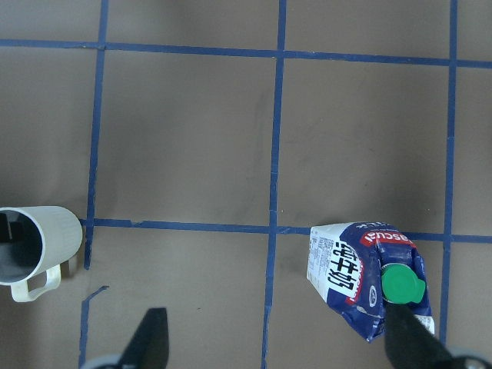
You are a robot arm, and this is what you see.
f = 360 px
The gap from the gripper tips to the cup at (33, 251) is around seventeen inches.
